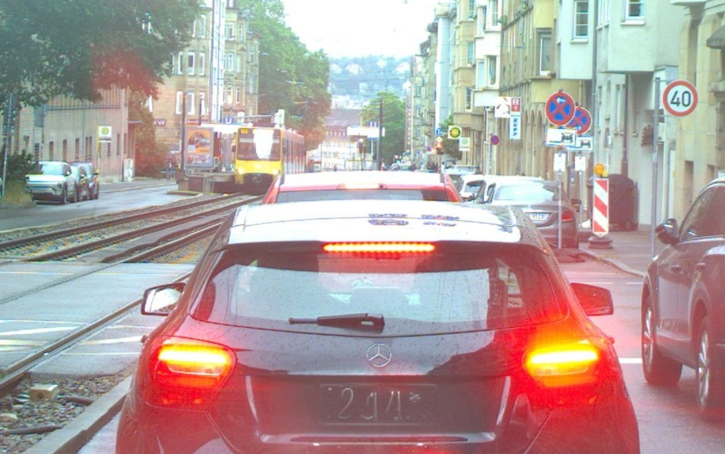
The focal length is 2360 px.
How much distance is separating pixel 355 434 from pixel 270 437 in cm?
28

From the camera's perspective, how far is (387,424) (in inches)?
296

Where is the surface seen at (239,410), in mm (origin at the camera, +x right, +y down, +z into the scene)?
(-397, 589, 7617)

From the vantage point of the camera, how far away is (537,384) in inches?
296

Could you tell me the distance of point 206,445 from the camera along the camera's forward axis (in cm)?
763

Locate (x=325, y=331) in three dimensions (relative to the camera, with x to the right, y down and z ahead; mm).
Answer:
(-121, 333, 7617)

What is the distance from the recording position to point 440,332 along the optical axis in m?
7.63

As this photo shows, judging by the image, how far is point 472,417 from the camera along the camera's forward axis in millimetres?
7556

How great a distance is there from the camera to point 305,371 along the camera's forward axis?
7.64 m

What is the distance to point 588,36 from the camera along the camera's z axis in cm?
7276

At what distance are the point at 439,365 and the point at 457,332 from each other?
13cm

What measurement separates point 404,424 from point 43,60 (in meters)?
71.8

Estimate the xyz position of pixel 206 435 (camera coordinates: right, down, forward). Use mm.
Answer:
(-502, 666, 7594)

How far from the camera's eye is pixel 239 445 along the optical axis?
7.64 meters

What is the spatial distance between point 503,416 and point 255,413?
800mm

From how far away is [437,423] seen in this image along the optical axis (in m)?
7.59

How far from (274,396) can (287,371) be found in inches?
3.5

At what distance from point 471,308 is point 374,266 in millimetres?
343
